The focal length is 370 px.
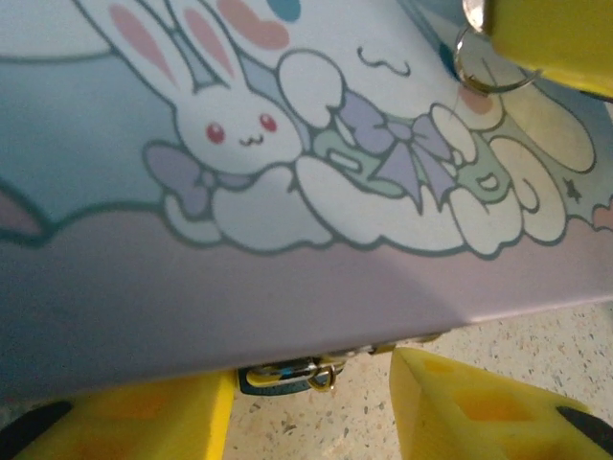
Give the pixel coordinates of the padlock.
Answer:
(283, 372)

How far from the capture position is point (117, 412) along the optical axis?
61 mm

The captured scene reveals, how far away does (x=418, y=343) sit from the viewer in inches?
5.47

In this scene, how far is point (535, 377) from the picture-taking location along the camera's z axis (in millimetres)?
167

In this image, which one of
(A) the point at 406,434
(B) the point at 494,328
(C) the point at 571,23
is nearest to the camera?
(C) the point at 571,23

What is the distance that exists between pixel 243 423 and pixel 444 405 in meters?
0.060

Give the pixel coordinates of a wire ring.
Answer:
(484, 72)

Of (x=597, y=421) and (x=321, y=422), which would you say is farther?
(x=321, y=422)

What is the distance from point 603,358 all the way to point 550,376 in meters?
0.054

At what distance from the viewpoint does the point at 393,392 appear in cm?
9.2

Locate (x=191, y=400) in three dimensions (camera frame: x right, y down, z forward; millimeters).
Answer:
(-20, 30, 65)

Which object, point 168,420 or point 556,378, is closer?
point 168,420

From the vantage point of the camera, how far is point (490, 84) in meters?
0.064

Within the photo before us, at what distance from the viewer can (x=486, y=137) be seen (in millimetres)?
63

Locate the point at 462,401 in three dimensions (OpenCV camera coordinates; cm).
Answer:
(2.9, 3.2, 6.9)

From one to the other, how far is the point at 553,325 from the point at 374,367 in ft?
0.390

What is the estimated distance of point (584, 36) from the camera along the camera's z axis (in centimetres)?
5.0

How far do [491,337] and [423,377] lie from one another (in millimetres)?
107

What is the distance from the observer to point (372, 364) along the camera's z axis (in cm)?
12.6
